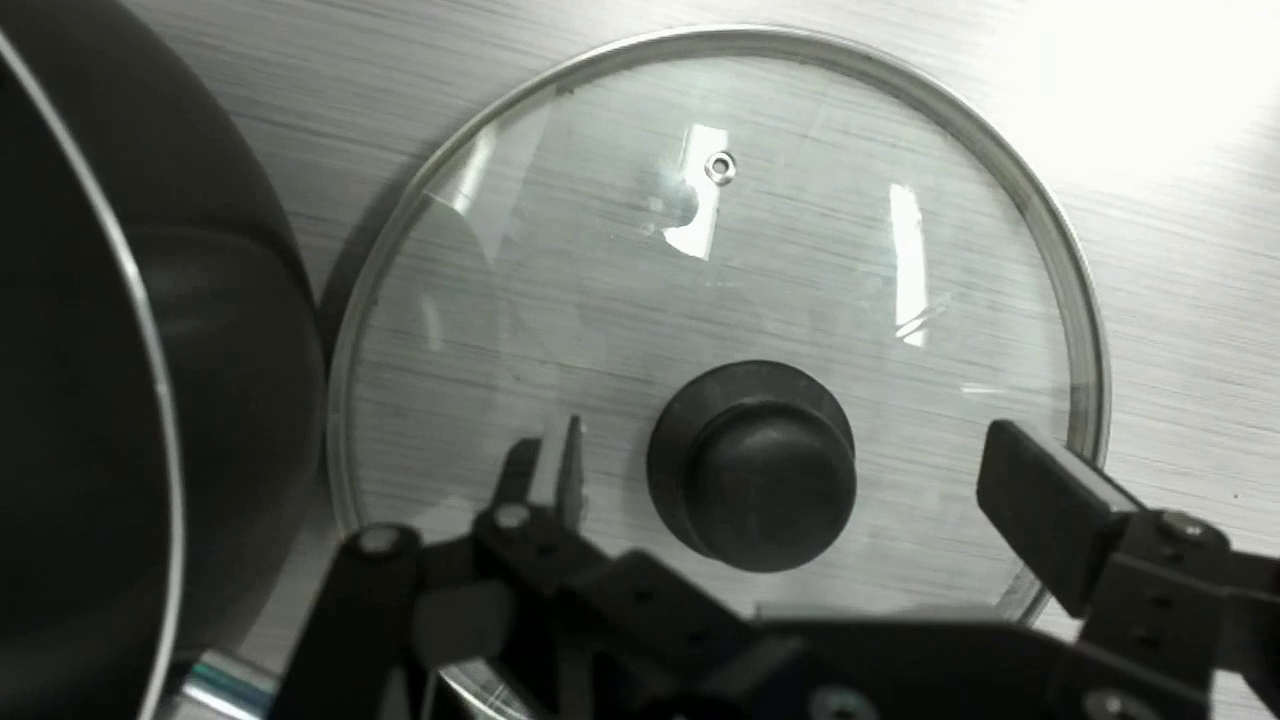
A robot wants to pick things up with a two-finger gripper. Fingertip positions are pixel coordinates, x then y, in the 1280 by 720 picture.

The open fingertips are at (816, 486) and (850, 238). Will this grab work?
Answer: No

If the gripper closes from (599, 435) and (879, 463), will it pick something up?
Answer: Yes

